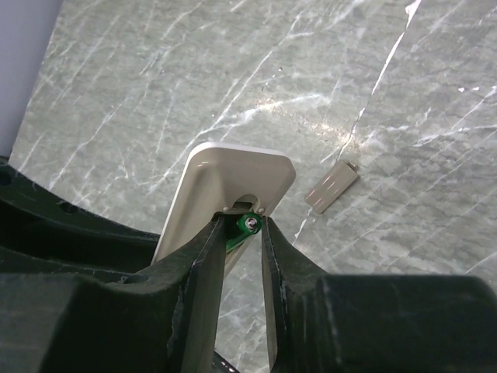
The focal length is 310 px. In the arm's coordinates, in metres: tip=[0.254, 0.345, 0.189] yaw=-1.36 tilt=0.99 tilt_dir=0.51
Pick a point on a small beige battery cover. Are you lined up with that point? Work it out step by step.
Small beige battery cover: at (342, 174)
Going straight down, the gripper lands at: (243, 222)
Offset right in the picture ~ 0.022 m
Offset up in the picture ~ 0.036 m
Picture right, in the arm's axes = (cos(yaw), sin(yaw)) = (cos(-1.36), sin(-1.36)) = (0.209, -0.978)
Picture up, in the arm's axes = (-sin(yaw), cos(yaw)) = (0.978, 0.209)
Move = offset right * picture right + offset up * picture up = 0.022 * (0.209, -0.978) + 0.036 * (0.978, 0.209) = (0.040, -0.014) m
New position = tip + move = (0.254, 0.345) + (0.040, -0.014) = (0.294, 0.331) m
Length of the move = sqrt(0.040**2 + (-0.014)**2) = 0.042 m
Lined up (within 0.02 m)? 0.042 >= 0.02, so no
